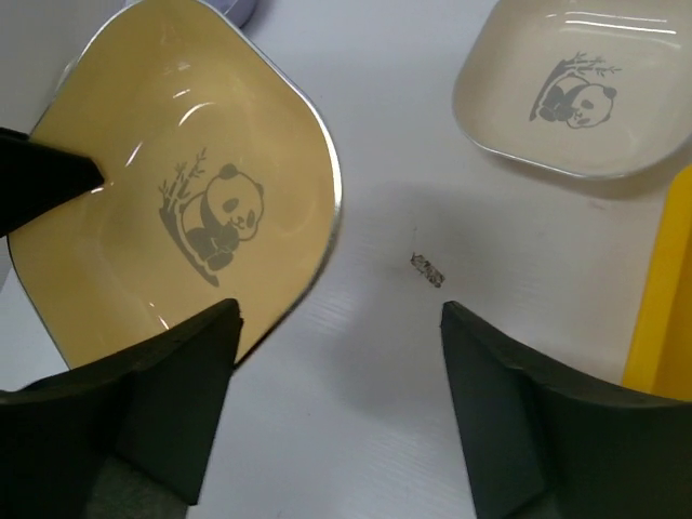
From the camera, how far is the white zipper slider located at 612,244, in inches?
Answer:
I don't see a white zipper slider.
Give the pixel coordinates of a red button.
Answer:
I can't answer that: there isn't a red button in the photo.
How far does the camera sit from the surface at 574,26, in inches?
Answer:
Approximately 11.7 inches.
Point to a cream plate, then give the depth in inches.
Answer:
573,92, 11.3 inches
